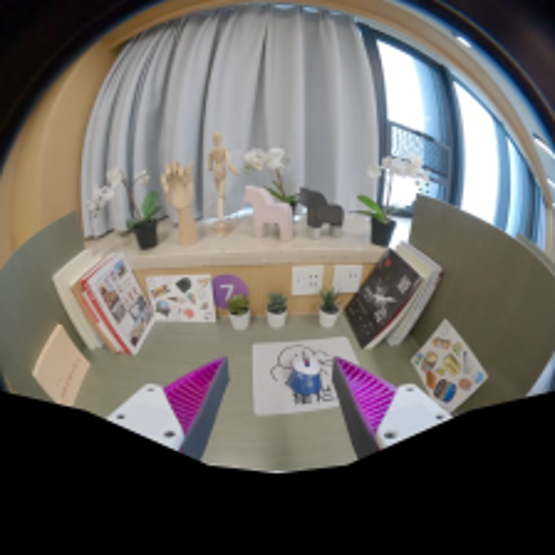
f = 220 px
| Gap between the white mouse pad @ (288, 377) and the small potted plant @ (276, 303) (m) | 0.060 |
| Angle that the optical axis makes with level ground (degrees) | 30 |
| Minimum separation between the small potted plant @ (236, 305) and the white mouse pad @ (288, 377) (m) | 0.072 |
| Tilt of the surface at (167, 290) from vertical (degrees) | 10 |
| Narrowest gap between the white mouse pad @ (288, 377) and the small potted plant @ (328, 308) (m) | 0.045 |
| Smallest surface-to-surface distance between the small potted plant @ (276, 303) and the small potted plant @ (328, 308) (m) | 0.090 |
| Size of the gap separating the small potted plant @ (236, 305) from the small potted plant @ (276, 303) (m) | 0.051 |
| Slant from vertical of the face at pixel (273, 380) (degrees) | 90 |
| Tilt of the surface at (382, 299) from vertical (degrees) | 25 |
